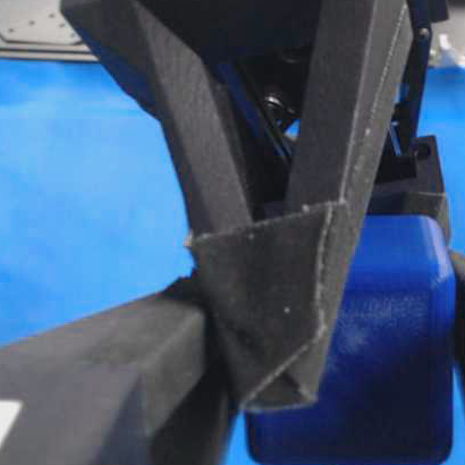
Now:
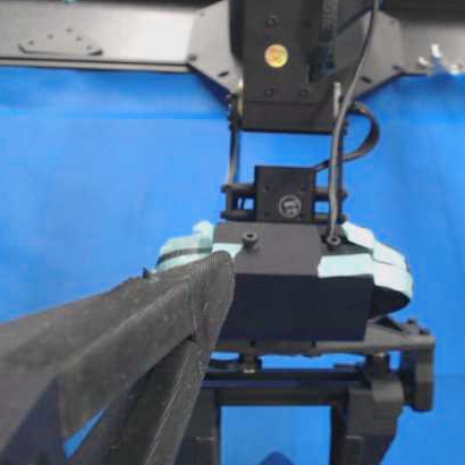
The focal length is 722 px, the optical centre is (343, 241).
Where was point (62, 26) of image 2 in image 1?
[44, 11]
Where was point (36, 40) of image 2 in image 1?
[17, 27]
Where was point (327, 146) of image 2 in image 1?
hidden
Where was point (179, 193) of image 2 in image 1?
[168, 199]
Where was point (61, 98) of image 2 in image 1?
[43, 92]
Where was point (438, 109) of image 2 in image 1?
[445, 104]
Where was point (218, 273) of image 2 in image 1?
moved
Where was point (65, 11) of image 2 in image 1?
out of view
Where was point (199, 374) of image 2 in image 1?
on the gripper
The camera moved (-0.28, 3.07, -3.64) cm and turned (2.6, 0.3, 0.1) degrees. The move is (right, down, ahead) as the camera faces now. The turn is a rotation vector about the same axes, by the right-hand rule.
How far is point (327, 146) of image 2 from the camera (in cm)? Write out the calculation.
Same point in image 1: hidden, so can't triangulate
Estimated depth: about 60.6 cm
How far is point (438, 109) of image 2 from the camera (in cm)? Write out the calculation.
Same point in image 1: (445, 104)
Lens distortion: small
With the camera's turn undone = (445, 104) rotated by (-2.6, -0.3, -0.1) degrees = (440, 138)
Shift in y = 138 - 109 = 29 px
Pixels from centre = 138 - 241 = -103 px
Depth = (focal length * move down - pixels from centre * move ahead) / shift = (722 * 3.07 - (-103) * (-3.64)) / 29 = (2216.54 - 374.92) / 29 = 1841.62 / 29 = 63.5 cm
